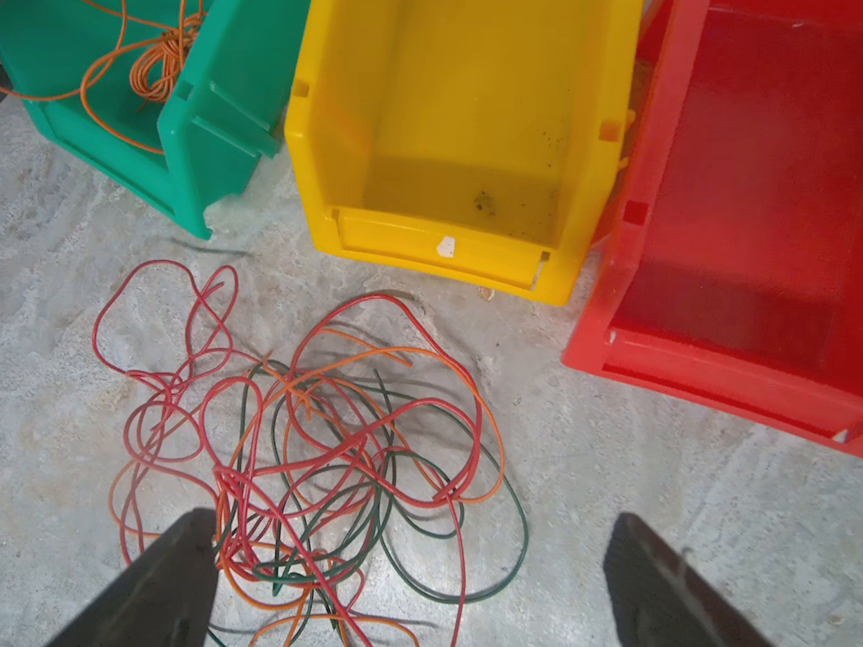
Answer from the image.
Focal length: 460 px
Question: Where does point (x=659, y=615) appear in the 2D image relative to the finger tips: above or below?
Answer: below

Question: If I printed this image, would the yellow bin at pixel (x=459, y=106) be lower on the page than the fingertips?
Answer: no

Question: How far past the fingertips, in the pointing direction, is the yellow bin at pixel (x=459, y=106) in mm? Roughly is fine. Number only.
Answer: 193

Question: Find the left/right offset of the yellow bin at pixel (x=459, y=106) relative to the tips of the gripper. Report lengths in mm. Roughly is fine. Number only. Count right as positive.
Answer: 27

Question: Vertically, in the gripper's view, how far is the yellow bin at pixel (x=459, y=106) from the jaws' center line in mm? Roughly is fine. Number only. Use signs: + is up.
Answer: 49

